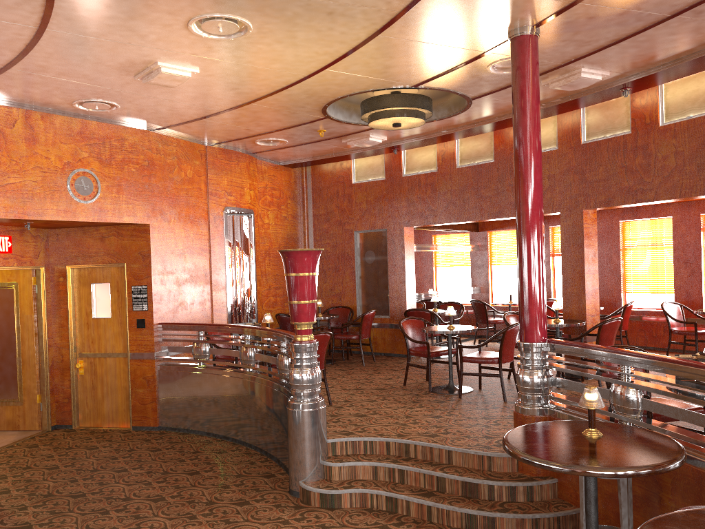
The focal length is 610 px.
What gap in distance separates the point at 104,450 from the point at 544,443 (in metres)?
5.12

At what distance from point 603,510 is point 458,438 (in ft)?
4.39

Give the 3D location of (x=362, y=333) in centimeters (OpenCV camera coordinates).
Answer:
(15, 89, 901)

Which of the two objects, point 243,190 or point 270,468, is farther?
point 243,190

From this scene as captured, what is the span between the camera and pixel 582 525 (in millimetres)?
3554

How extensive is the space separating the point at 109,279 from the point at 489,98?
4894mm

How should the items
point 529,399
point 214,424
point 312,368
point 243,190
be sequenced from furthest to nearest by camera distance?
point 243,190 → point 214,424 → point 312,368 → point 529,399

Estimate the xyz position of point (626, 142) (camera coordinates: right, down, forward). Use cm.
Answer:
(307, -146, 684)

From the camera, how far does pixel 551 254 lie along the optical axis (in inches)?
427

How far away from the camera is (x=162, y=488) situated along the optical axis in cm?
531

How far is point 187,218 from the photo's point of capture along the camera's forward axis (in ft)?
25.7

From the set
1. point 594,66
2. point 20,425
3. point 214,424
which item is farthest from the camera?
point 20,425

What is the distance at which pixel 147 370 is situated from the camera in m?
7.25

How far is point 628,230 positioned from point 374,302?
425 centimetres

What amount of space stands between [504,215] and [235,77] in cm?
431

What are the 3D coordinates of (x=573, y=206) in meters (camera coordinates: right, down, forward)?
(2.70, -0.82, 7.47)

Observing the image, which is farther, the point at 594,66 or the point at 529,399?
the point at 594,66

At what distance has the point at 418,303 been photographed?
10.1 metres

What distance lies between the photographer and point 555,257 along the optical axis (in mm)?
10852

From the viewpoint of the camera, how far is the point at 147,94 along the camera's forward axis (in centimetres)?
592

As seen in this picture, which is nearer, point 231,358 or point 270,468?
point 270,468

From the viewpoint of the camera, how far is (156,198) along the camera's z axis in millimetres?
7323

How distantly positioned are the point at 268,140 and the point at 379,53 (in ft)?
12.1
